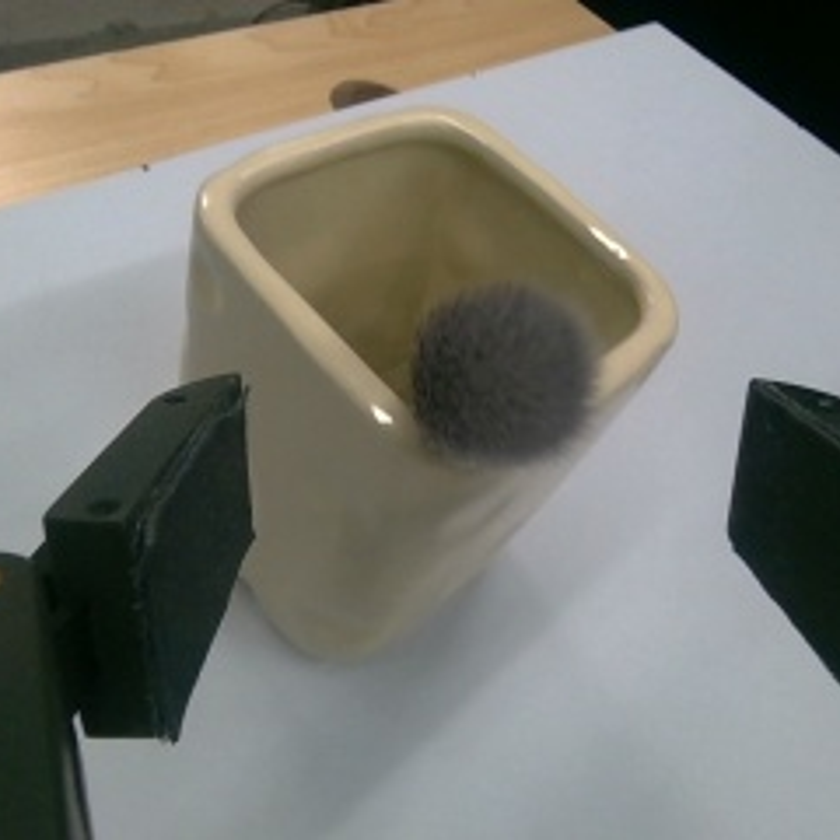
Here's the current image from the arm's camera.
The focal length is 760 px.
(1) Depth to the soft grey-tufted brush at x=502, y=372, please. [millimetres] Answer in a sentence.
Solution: The soft grey-tufted brush at x=502, y=372 appears at a camera distance of 101 millimetres.
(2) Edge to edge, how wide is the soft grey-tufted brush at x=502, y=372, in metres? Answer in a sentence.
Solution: For the soft grey-tufted brush at x=502, y=372, the width is 0.025 metres.
